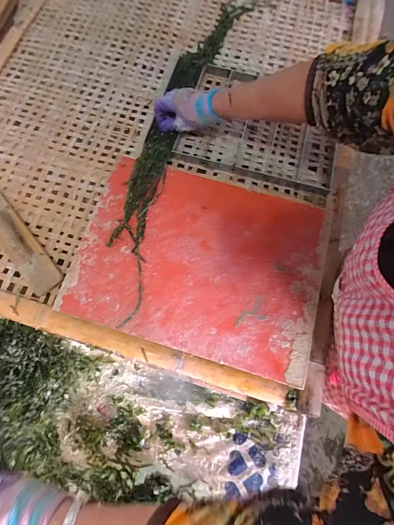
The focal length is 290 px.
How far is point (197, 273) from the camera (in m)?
0.486
